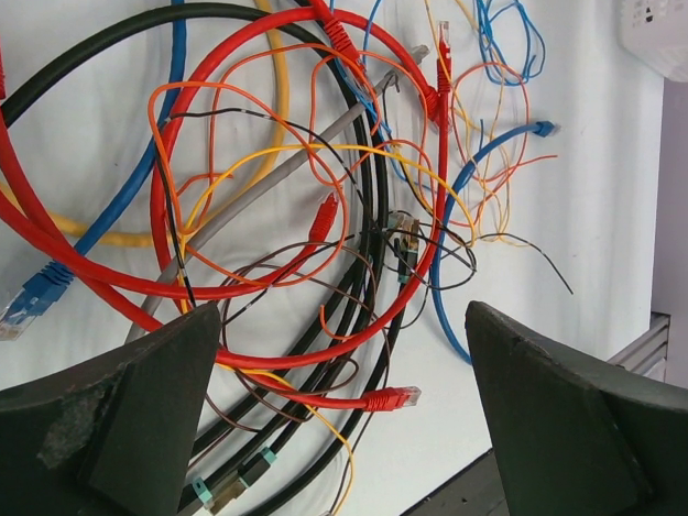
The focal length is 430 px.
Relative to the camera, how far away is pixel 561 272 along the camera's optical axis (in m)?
0.469

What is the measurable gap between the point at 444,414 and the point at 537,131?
0.271 metres

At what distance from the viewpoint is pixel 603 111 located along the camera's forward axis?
494 millimetres

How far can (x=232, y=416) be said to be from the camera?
23.4 centimetres

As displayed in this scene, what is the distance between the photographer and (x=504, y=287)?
1.310 feet

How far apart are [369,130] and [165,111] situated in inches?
4.90

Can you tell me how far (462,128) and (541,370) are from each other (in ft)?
0.929

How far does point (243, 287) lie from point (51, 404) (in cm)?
13.0

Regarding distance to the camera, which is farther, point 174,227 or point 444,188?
point 444,188

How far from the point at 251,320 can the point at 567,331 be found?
400 mm

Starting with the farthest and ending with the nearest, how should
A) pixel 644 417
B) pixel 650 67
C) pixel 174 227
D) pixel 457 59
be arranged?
pixel 650 67 > pixel 457 59 > pixel 174 227 > pixel 644 417

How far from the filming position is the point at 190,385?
0.122 metres

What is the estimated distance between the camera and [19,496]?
62 millimetres

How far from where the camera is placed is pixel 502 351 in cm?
11.4

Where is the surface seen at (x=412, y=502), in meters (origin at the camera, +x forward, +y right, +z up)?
(0.346, 0.056, -0.199)

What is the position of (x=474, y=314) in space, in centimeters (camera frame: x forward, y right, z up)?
(14.0, 4.3, -1.8)

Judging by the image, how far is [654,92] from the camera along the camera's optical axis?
583 millimetres

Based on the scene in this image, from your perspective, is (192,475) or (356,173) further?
(356,173)

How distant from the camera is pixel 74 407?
0.070m

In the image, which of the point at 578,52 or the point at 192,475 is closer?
the point at 192,475

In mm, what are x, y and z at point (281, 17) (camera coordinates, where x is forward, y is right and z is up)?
(210, -31, 118)

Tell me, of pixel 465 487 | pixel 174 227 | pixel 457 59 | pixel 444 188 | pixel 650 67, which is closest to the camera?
pixel 174 227

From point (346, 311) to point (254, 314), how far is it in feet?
0.190
